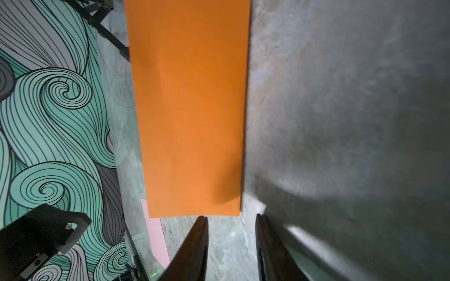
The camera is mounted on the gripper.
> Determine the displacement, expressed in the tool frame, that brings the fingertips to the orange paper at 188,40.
Left: 2 cm, up: 9 cm and forward: 4 cm.
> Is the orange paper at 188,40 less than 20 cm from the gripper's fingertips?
Yes.
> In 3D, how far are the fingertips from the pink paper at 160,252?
27 cm.
